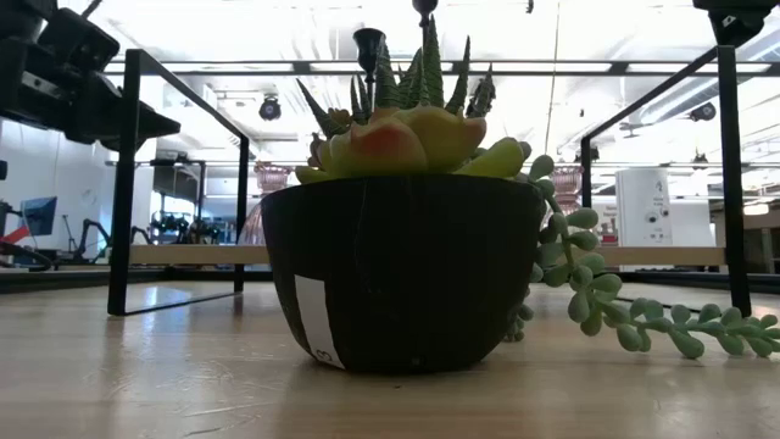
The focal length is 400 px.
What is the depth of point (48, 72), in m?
0.357
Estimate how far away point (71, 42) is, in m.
0.363
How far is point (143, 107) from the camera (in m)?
0.473
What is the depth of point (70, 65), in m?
0.376
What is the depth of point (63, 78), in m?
0.353
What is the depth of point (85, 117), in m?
0.362
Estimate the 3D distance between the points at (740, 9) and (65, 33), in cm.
66.1
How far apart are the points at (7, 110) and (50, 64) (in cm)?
8.8
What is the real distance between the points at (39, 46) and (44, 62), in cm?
6.2
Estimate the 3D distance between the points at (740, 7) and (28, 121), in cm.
66.7
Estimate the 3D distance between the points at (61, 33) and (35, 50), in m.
0.074
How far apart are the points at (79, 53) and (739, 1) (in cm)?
65.6
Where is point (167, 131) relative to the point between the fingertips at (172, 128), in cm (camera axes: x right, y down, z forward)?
-0.2, 0.3, -0.5
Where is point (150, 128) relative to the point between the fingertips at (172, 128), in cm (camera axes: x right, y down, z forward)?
-1.6, 0.2, -1.0
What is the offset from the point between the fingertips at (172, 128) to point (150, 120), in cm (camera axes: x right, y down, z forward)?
-1.5, -0.6, -1.0
